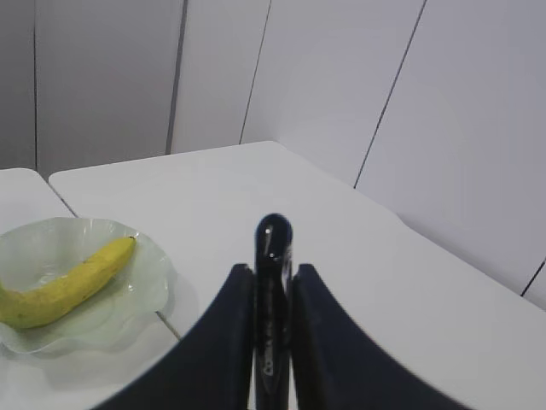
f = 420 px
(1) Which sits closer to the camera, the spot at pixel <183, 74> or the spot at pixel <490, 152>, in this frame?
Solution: spot at pixel <490, 152>
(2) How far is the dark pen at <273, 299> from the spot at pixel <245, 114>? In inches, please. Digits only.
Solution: 49.0
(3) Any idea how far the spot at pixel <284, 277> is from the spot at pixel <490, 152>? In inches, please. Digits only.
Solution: 32.4
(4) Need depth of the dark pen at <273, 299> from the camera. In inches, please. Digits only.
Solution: 3.9
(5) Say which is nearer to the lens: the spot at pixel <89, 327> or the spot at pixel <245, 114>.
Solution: spot at pixel <89, 327>
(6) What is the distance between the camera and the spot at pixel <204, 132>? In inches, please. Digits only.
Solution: 59.0
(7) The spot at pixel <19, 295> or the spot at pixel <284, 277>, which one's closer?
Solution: spot at pixel <284, 277>
